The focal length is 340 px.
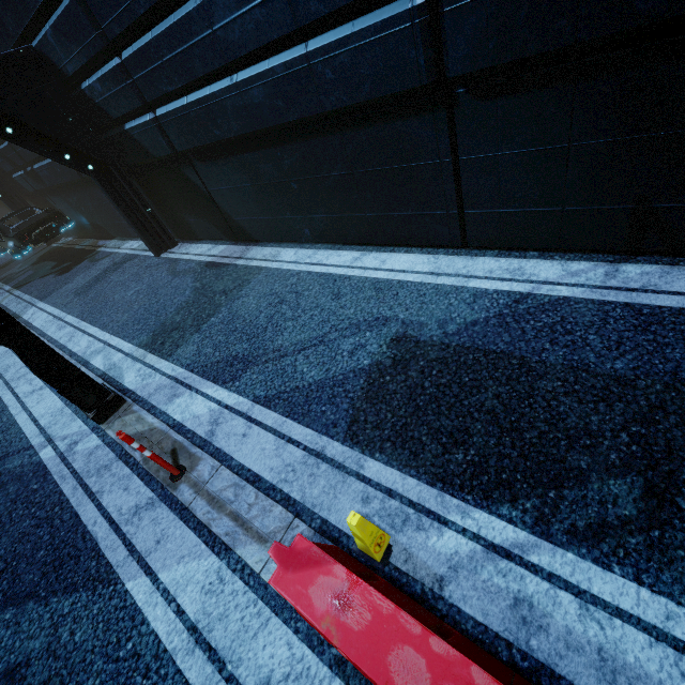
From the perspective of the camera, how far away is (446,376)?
12.8ft

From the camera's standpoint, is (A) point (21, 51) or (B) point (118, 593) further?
(A) point (21, 51)

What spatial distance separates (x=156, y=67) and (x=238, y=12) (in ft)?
7.85

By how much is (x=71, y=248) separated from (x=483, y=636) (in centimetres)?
1941

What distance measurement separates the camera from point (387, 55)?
154 inches

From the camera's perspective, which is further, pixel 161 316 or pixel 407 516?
pixel 161 316

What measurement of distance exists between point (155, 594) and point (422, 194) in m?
5.84

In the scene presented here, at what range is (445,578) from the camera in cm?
264

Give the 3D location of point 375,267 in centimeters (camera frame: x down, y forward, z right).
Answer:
(-132, 600, 57)

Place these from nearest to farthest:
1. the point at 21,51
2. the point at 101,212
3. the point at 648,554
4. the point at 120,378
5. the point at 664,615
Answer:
1. the point at 664,615
2. the point at 648,554
3. the point at 120,378
4. the point at 21,51
5. the point at 101,212

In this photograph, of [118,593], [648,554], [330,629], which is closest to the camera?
[330,629]

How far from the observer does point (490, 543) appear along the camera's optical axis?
268cm

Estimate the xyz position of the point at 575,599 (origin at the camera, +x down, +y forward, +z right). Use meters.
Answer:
(1.74, 2.31, 1.57)

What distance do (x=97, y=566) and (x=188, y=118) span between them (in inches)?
281

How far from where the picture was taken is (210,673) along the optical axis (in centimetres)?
270

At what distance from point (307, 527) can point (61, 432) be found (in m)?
4.96

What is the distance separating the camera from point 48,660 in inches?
125

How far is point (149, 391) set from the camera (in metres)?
5.68

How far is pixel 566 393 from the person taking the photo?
3311mm

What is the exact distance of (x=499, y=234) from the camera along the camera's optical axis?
196 inches

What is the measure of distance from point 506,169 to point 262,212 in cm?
508

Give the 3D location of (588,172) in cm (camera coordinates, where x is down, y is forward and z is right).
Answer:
(-192, 387, 278)

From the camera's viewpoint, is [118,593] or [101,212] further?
[101,212]
